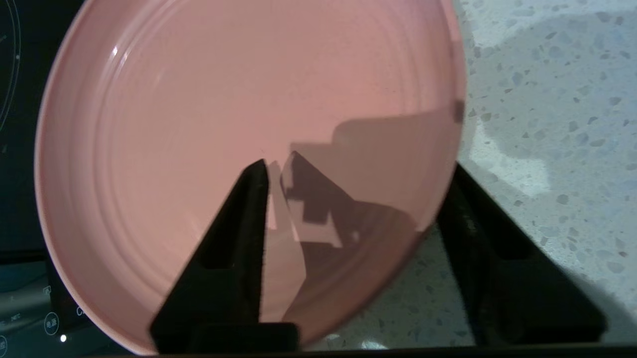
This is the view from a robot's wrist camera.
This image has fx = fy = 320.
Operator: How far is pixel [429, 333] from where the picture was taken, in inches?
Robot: 4.5 inches
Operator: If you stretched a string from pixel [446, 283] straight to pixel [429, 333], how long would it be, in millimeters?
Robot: 19 millimeters
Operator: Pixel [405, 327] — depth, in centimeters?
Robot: 11.9 centimeters
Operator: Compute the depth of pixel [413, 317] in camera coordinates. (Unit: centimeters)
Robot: 11.8 centimeters
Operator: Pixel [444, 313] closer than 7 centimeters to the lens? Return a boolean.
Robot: False
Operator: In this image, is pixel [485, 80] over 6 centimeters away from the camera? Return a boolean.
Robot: True
